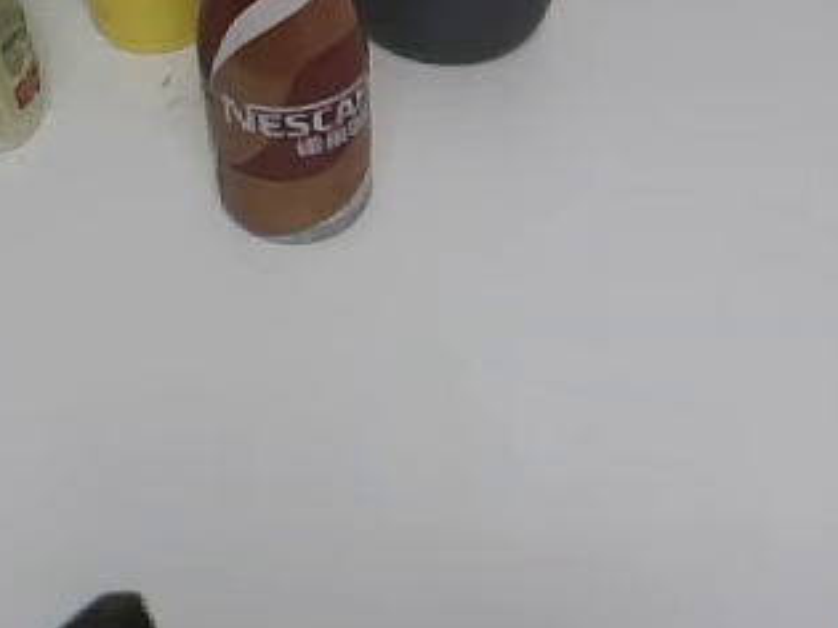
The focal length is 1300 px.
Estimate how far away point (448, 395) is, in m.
0.43
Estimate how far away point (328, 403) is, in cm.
42.8
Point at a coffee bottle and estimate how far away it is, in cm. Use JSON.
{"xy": [285, 51], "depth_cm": 40.7}
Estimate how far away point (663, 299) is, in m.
0.47
